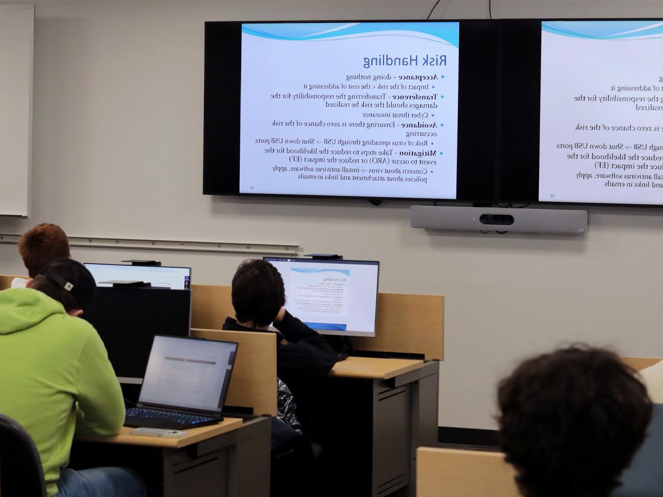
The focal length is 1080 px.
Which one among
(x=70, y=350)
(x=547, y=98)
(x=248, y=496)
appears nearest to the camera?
(x=70, y=350)

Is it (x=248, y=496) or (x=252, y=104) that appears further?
(x=252, y=104)

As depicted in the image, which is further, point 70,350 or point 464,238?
point 464,238

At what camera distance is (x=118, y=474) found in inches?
116

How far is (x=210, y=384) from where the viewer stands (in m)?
3.26

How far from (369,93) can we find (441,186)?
645 millimetres

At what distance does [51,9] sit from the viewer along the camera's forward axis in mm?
6285

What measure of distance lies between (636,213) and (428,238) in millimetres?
1071

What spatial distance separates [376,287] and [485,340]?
5.00ft

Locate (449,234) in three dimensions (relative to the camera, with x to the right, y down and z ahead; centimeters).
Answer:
(63, -7, 590)

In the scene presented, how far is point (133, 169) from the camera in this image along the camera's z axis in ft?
20.5

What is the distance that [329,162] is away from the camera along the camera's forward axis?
19.5 feet

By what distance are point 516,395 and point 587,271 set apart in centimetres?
461

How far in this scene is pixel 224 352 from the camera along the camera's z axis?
10.7 feet

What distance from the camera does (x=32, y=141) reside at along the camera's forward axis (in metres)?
6.30

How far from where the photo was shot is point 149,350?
3.68 metres

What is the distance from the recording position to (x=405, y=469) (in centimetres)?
448

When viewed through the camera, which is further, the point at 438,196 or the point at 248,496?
the point at 438,196

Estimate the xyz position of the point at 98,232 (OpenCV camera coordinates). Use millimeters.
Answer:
(-1380, -97, 6305)

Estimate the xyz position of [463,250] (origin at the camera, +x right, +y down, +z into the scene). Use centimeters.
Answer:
(71, 1, 590)

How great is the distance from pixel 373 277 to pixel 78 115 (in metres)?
2.54

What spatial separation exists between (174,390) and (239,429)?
0.83ft

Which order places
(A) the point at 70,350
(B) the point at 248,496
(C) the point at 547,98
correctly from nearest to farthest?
(A) the point at 70,350 < (B) the point at 248,496 < (C) the point at 547,98
